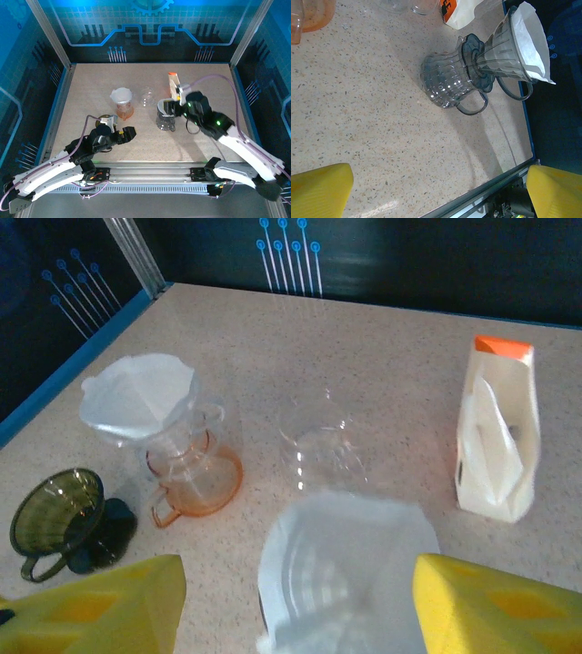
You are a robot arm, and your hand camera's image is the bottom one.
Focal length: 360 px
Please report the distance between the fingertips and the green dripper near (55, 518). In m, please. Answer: I'd put it at 0.437 m.
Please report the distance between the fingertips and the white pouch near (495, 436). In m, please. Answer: I'd put it at 0.297 m.
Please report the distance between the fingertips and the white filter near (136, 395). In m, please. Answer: I'd put it at 0.274 m.
